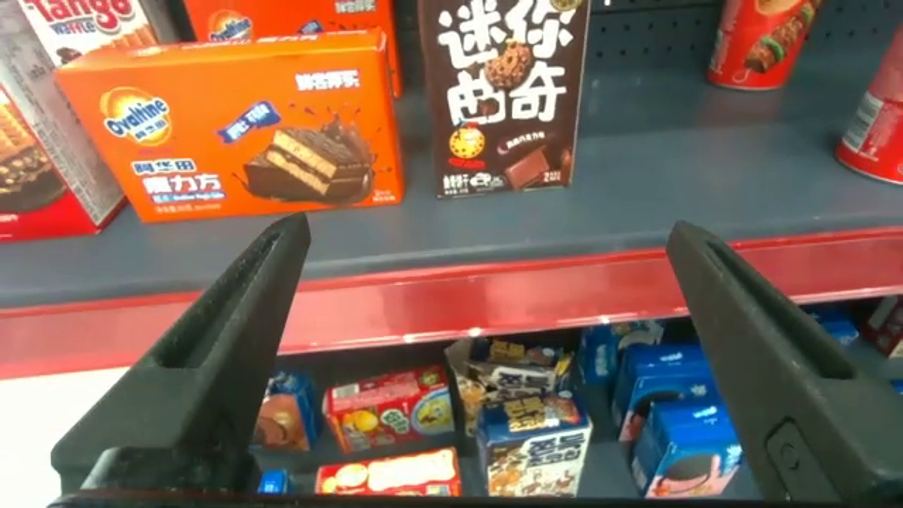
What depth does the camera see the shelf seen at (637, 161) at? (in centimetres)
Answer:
About 33.3 centimetres
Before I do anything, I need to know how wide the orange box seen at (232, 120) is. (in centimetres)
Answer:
About 10.1 centimetres
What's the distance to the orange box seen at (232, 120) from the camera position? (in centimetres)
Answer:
About 26.7 centimetres
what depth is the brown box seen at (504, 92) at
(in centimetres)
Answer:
About 26.6 centimetres
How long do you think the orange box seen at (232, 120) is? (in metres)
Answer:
About 0.176 metres
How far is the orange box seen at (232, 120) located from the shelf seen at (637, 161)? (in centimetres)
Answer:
About 26.9 centimetres
